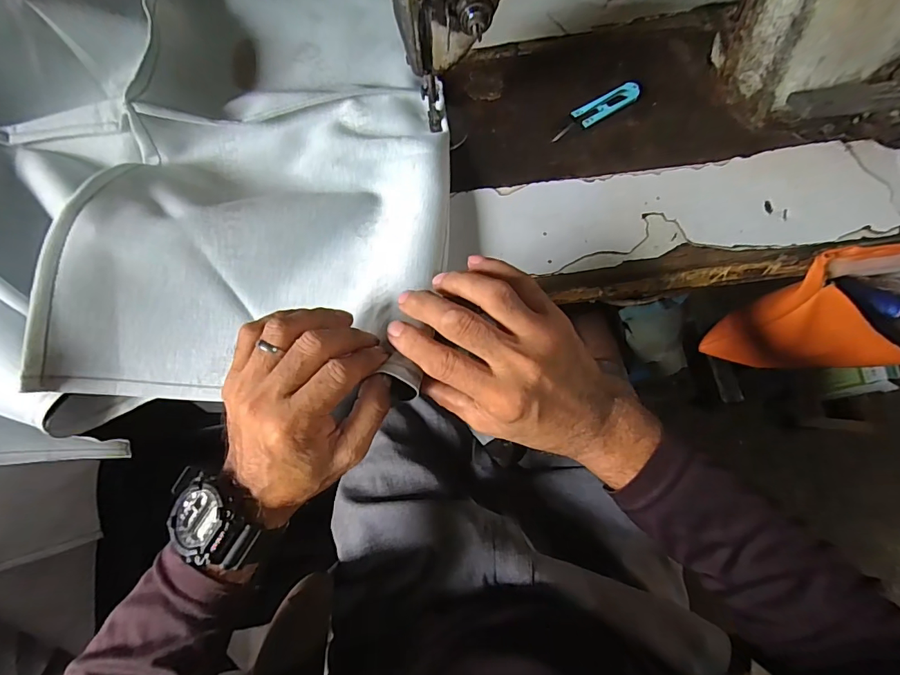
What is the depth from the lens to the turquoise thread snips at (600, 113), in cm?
44.2
